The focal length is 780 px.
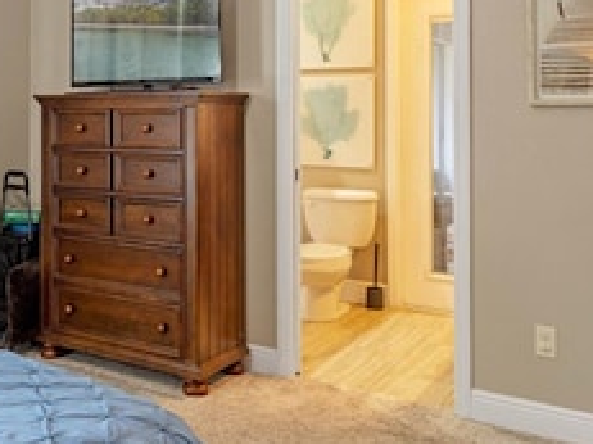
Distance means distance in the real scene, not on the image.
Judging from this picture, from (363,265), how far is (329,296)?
50 centimetres

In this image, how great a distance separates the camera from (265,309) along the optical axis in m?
3.89

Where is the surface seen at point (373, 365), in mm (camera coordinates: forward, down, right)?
(4165, 692, 340)

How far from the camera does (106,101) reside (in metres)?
3.51

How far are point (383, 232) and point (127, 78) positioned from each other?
2120mm

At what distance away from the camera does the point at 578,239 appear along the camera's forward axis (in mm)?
3294

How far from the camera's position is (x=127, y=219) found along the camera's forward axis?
3574 millimetres

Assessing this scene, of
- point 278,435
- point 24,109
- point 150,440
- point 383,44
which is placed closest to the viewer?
point 150,440

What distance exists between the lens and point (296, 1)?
12.3ft

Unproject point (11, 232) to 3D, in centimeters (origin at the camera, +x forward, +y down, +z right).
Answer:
(394, 6, -149)

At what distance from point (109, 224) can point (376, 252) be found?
84.4 inches

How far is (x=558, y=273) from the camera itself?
334 centimetres

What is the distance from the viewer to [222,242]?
368 centimetres

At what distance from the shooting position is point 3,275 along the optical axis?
3883mm

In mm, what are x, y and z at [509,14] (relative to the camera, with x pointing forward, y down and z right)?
(3289, -839, 817)

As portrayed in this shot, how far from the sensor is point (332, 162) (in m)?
5.28

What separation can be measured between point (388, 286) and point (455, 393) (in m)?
1.69

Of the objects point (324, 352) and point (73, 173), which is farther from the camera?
point (324, 352)

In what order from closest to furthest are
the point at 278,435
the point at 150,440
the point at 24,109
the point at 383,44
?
1. the point at 150,440
2. the point at 278,435
3. the point at 24,109
4. the point at 383,44

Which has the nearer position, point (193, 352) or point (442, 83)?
point (193, 352)

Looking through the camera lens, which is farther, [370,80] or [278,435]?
[370,80]

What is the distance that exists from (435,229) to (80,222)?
8.02ft

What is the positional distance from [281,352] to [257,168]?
88 cm
